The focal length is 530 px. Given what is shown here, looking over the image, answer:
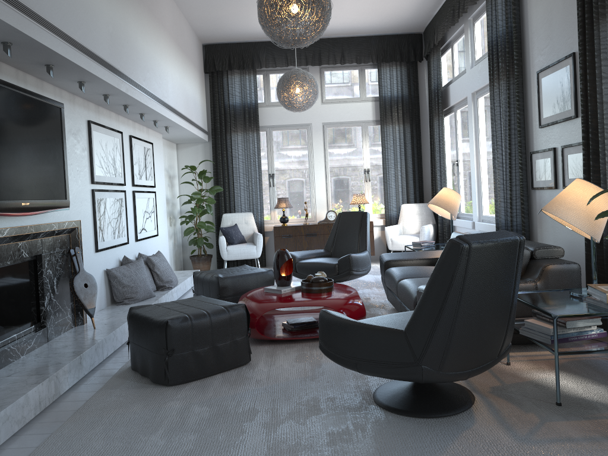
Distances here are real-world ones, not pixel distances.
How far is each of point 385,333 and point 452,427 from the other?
0.48 meters

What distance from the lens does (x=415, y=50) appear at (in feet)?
25.1

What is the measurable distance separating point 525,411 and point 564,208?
3.34 ft

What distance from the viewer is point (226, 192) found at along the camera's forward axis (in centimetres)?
768

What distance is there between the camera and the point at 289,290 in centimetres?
387

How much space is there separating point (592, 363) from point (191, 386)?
86.8 inches

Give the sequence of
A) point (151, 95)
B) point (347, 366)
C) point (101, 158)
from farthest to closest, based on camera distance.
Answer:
point (151, 95) > point (101, 158) > point (347, 366)

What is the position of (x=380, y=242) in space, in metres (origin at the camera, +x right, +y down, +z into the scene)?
(1.14, 0.53, 7.85)

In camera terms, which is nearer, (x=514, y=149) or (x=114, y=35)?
(x=114, y=35)

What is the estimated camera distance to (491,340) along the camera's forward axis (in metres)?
2.22

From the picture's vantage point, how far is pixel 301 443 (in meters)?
2.13

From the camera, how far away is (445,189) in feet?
17.3

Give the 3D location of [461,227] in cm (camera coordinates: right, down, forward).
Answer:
(200, 26, 669)

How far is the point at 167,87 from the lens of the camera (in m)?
5.45

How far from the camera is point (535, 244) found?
3.39 m

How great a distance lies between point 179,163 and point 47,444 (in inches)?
231

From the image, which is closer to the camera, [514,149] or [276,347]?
[276,347]

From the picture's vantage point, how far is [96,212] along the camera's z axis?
4.36m

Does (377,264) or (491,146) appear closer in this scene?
(491,146)

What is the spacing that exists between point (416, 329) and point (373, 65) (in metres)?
6.27

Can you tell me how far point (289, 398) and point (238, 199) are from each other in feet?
17.4

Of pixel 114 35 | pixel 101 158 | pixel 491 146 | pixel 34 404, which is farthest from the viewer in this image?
pixel 491 146

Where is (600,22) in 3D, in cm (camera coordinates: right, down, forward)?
(183, -114, 325)
